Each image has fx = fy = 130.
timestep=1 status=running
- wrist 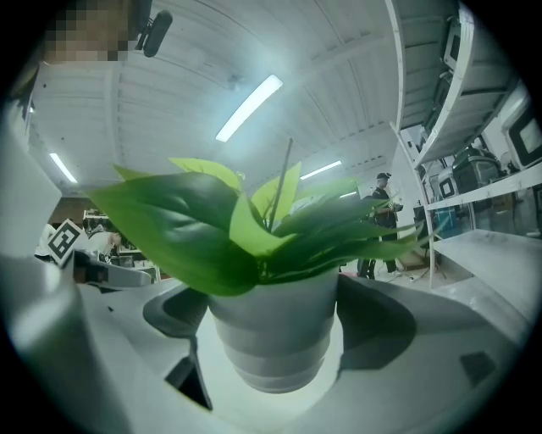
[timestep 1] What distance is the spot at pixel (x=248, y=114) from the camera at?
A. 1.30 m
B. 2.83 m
A. 1.30 m

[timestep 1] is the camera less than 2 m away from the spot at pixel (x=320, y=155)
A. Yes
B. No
B. No

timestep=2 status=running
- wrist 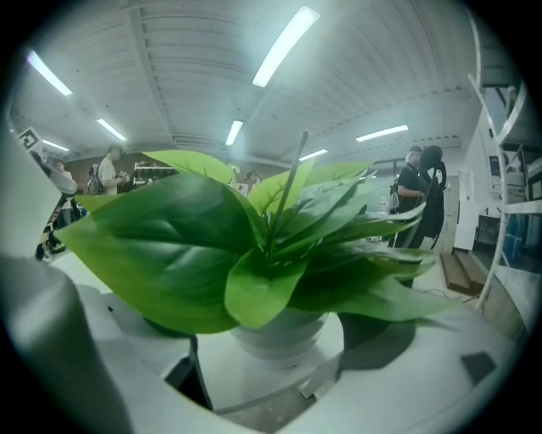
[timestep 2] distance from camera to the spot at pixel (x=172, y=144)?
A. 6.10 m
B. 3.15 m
B. 3.15 m

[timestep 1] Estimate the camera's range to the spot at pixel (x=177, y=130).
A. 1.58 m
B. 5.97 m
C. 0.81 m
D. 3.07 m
A. 1.58 m

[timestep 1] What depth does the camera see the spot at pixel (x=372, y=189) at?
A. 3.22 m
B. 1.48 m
A. 3.22 m

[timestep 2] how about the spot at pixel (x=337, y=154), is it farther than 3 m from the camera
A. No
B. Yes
B. Yes

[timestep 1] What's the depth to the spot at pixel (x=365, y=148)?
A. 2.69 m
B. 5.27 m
A. 2.69 m

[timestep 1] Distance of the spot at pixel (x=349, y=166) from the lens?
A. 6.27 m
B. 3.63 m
B. 3.63 m

